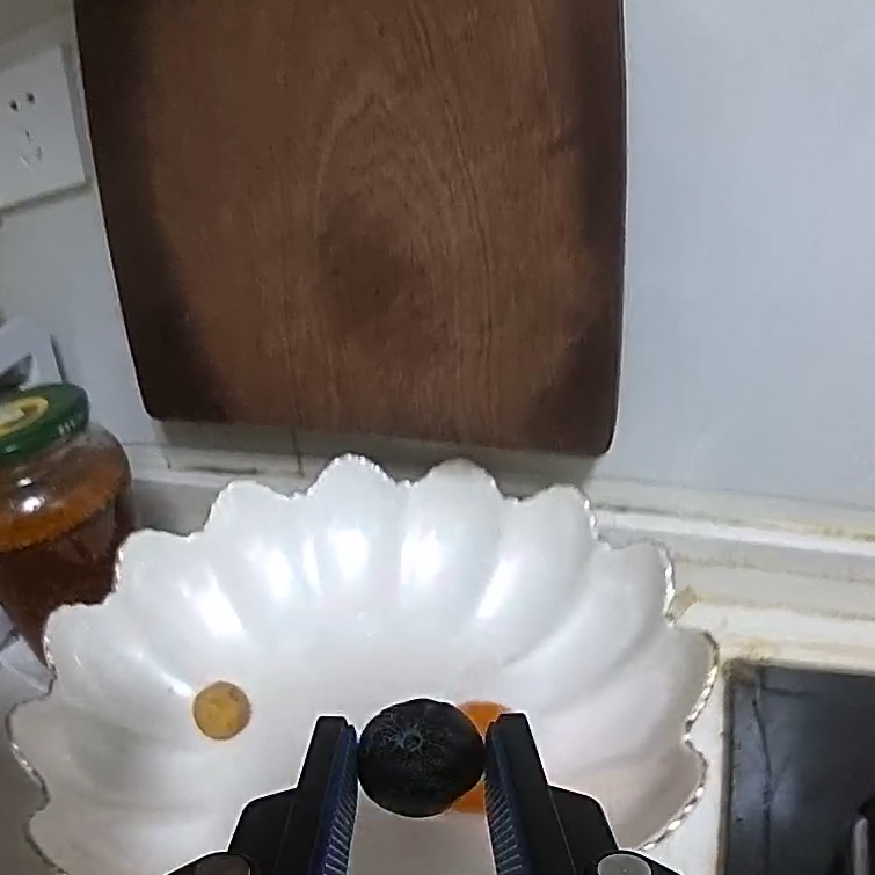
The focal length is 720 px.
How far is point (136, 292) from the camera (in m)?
0.354
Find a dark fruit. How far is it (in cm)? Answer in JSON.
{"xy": [418, 752], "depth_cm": 11.7}
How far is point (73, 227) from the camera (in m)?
0.372
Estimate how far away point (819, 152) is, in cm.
23.8
